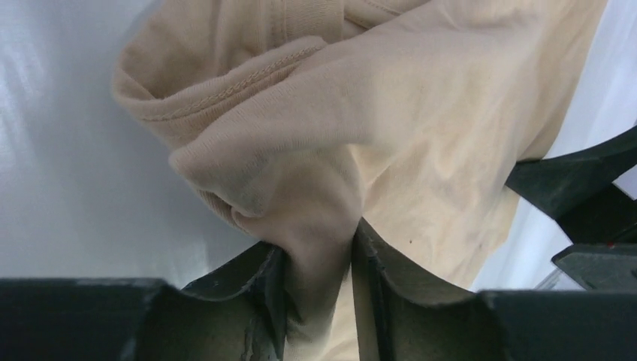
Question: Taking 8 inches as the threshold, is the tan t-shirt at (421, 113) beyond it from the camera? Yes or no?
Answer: No.

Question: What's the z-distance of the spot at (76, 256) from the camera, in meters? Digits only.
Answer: 0.102

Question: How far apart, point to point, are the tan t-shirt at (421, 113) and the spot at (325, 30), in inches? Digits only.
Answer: 2.2

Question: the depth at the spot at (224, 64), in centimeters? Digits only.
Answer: 10.5

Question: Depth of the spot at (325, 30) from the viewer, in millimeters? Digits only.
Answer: 119

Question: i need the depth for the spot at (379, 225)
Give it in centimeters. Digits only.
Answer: 17.2

